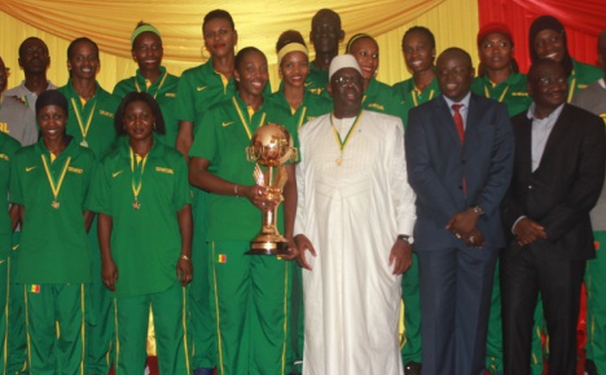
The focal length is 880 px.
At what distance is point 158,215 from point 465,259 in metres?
1.90

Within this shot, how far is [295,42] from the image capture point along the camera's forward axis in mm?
6120

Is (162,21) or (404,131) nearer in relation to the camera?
(404,131)

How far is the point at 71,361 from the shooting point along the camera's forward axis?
5.58 meters

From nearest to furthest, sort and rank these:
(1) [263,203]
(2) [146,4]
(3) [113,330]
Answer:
(1) [263,203]
(3) [113,330]
(2) [146,4]

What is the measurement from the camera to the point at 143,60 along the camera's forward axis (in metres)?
6.70

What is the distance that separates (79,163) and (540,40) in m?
3.30

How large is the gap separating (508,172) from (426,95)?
4.57 ft

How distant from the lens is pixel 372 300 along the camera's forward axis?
5238 mm

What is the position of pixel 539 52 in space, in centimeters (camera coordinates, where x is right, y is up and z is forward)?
(167, 96, 625)

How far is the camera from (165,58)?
897 centimetres

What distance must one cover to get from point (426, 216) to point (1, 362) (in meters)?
2.88

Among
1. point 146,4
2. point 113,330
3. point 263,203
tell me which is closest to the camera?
point 263,203

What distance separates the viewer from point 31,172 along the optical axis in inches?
224

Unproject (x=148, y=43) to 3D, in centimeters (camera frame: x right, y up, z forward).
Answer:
(-117, 110, 667)

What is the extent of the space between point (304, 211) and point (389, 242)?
0.56 metres

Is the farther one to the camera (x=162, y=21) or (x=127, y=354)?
(x=162, y=21)

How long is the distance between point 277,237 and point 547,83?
192 cm

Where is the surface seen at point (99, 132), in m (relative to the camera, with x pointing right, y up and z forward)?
(-1.49, 0.40, 6.44)

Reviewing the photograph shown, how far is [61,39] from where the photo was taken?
9.03 m

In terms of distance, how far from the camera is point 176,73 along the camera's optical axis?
901 cm

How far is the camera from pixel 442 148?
17.7 ft

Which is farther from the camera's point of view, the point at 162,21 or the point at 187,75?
the point at 162,21
